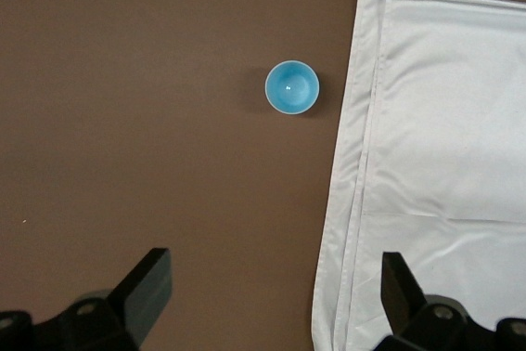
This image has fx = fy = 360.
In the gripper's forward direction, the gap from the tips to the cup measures 43.3 centimetres.
